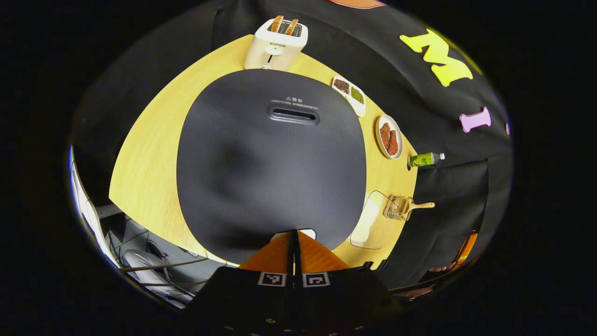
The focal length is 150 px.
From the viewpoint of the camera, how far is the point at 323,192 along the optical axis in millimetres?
148

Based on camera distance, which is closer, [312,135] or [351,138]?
[312,135]

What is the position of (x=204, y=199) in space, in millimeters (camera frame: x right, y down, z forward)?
(-77, 27, 104)

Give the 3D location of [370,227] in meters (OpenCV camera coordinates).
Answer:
(0.245, 0.218, 0.426)

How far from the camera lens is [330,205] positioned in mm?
150

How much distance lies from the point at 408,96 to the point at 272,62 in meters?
0.60

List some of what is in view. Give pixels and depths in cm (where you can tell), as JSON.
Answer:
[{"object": "rice cooker", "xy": [270, 158], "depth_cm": 12.9}, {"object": "toaster", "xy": [276, 44]}, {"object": "wire chopstick holder", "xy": [396, 208]}, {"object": "wooden spoon", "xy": [419, 205], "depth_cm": 39.5}, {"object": "light wooden table", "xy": [149, 168]}, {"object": "green bottle", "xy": [425, 159], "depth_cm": 49.1}]

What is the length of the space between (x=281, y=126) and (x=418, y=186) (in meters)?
1.24

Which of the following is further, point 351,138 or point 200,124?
point 351,138

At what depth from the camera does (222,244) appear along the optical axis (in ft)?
0.35

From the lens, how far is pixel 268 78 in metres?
0.13

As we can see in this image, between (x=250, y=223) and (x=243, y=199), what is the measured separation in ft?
0.09

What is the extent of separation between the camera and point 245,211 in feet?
0.39

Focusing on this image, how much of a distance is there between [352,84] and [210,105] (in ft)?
1.71

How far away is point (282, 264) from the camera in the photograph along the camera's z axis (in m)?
0.08

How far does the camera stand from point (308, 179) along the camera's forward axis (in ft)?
0.47

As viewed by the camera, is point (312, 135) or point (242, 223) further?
point (312, 135)

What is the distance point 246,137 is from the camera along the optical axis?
0.399 ft
